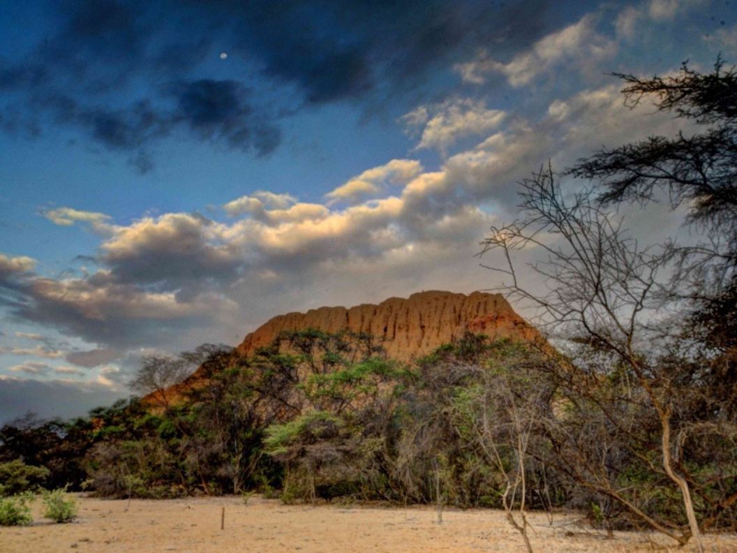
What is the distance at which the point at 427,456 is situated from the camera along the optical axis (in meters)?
18.2

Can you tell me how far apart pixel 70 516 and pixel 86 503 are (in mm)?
9471

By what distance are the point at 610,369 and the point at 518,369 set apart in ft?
3.89

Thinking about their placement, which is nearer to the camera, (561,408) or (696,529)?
(696,529)

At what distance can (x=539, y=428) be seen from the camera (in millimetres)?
7680

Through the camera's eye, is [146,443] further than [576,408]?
Yes

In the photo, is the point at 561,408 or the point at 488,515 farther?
the point at 488,515

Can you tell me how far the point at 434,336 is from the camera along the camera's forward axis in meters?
64.0

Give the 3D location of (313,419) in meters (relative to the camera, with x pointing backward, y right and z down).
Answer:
(-20.71, -2.24, 5.79)

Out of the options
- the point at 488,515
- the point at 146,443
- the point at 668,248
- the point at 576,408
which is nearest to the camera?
the point at 668,248

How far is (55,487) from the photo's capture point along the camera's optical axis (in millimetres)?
29047

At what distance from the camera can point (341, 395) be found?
74.3 feet

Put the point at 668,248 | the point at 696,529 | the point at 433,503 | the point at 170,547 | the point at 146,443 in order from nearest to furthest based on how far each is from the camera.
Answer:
1. the point at 696,529
2. the point at 668,248
3. the point at 170,547
4. the point at 433,503
5. the point at 146,443

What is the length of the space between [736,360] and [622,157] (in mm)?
2940

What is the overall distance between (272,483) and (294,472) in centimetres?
543

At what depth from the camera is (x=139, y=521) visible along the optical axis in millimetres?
14503

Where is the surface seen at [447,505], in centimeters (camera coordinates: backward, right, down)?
(-1947, 296, 864)

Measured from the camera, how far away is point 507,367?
7.21 metres

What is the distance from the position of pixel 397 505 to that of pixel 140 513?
9197mm

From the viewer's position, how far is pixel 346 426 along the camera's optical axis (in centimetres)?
2083

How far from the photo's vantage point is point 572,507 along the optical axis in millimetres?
12773

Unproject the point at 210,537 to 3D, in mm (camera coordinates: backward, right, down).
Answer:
(-10913, -3368, 5555)

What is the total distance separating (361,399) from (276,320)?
58.6m
